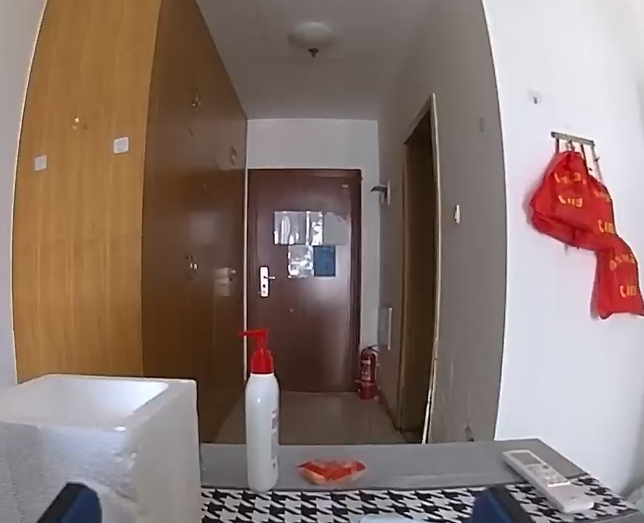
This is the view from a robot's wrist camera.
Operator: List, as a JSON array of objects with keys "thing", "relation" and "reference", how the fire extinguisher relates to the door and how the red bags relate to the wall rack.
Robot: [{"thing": "fire extinguisher", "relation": "next to", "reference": "door"}, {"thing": "red bags", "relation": "hanging on", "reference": "wall rack"}]
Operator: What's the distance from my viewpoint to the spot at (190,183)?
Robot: 220cm
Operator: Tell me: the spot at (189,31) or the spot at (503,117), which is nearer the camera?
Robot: The spot at (503,117)
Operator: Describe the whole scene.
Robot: A table with a houndstooth-patterned surface and a grey edge stands in the foreground, holding a white foam box, a pump bottle, a small red-and-orange packet and a white remote control. Behind it, a short hallway with tall wooden cabinets on the left leads to a closed brown door with papers stuck on it. Red bags with yellow lettering hang from a wall rack on the right.
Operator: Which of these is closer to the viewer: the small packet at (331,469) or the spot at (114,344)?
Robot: The small packet at (331,469)
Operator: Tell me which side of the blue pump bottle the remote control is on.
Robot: Right side, but the bottle is white with a red pump.
